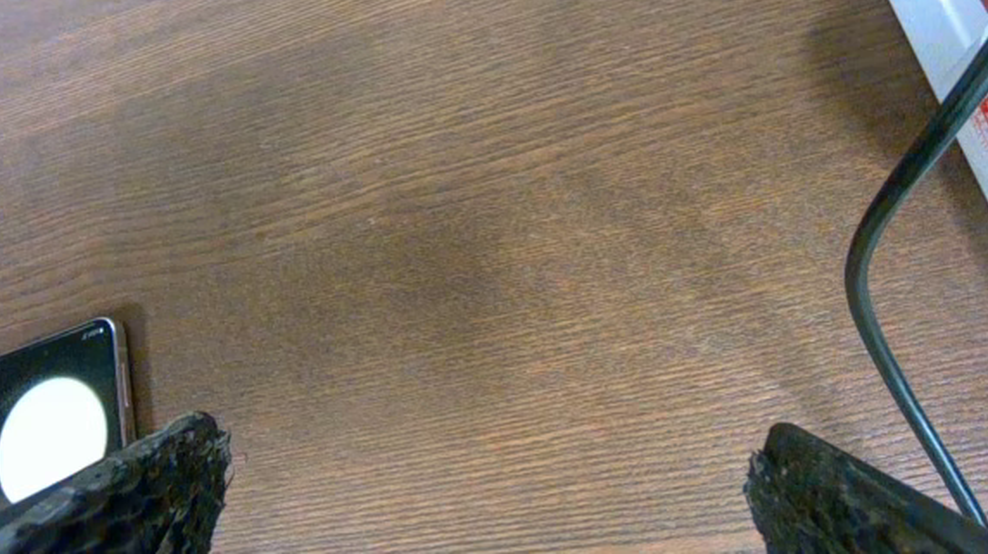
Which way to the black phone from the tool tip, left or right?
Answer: Easy: left.
